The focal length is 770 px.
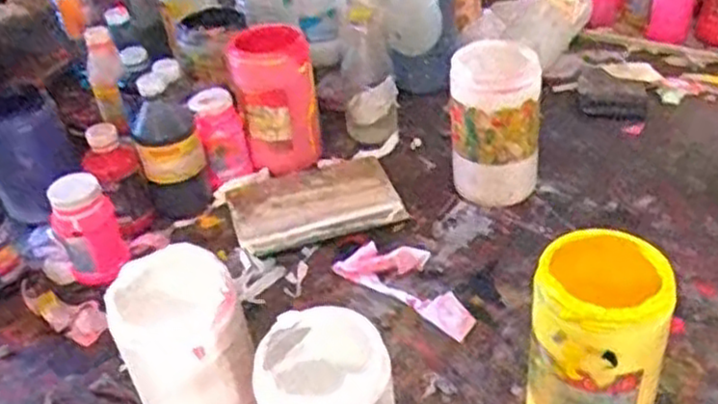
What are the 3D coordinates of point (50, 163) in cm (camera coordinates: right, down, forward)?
(-35.1, -4.4, 87.3)

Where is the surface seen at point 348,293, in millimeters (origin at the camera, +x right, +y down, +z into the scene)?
(-11, 92, 767)

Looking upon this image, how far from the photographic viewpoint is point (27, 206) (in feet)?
2.982

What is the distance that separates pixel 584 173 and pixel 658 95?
204 millimetres

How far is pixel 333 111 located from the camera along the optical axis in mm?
1109

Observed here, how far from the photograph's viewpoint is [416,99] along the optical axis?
1008 mm

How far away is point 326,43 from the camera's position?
1.110m

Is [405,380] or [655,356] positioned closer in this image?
[655,356]

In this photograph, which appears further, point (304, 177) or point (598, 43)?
point (598, 43)

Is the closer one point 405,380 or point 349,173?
point 405,380

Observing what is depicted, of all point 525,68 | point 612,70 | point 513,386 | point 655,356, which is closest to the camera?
point 655,356

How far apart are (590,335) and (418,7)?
25.13 inches

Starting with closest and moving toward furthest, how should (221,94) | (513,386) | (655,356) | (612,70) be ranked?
1. (655,356)
2. (513,386)
3. (221,94)
4. (612,70)

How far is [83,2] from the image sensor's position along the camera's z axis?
1111 millimetres

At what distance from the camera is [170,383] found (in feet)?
1.830

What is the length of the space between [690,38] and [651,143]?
270 millimetres

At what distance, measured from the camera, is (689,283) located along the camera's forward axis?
73.3 cm

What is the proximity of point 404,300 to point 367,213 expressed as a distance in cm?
13.9

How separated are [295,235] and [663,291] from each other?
0.426 meters

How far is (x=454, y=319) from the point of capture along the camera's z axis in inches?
28.18

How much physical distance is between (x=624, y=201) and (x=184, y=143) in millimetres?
490

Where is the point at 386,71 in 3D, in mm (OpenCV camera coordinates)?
(35, -163, 957)

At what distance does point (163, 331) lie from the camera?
1.783 feet
